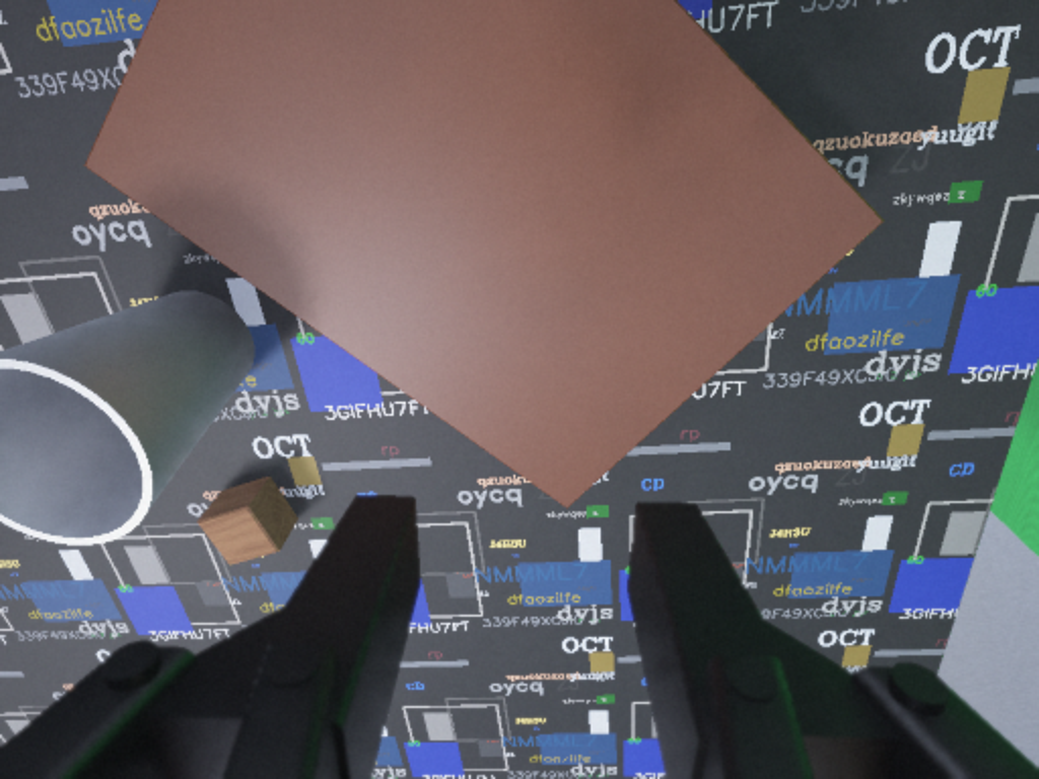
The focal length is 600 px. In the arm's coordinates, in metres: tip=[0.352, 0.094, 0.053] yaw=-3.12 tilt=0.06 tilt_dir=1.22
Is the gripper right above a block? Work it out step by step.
Block: at (248, 520)
Going straight down, the gripper lands at: (540, 273)
Gap right in the picture ≈ -0.141 m
Gap up in the picture ≈ -0.135 m
Picture right, in the arm's axes = (cos(yaw), sin(yaw)) = (cos(-3.12), sin(-3.12)) = (-1.000, -0.022)
Picture up, in the arm's axes = (-sin(yaw), cos(yaw)) = (0.022, -1.000)
Move = gap right * picture right + gap up * picture up = -0.141 * (-1.000, -0.022) + (-0.135) * (0.022, -1.000) = (0.138, 0.138) m
Target = tip + move = (0.352, 0.094) + (0.138, 0.138) = (0.490, 0.232) m
Distance to move = sqrt(0.138^2 + 0.138^2) = 0.195 m
Lined up (within 0.02 m)? 0.195 >= 0.02, so no
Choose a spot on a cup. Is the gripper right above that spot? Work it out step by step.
Cup: at (141, 386)
Going straight down, the gripper lands at: (540, 273)
Gap right in the picture ≈ -0.133 m
Gap up in the picture ≈ -0.031 m
Picture right, in the arm's axes = (cos(yaw), sin(yaw)) = (cos(-3.12), sin(-3.12)) = (-1.000, -0.022)
Picture up, in the arm's axes = (-sin(yaw), cos(yaw)) = (0.022, -1.000)
Move = gap right * picture right + gap up * picture up = -0.133 * (-1.000, -0.022) + (-0.031) * (0.022, -1.000) = (0.132, 0.034) m
Target = tip + move = (0.352, 0.094) + (0.132, 0.034) = (0.484, 0.128) m
Distance to move = sqrt(0.132^2 + 0.034^2) = 0.136 m
Lined up (within 0.02 m)? 0.136 >= 0.02, so no
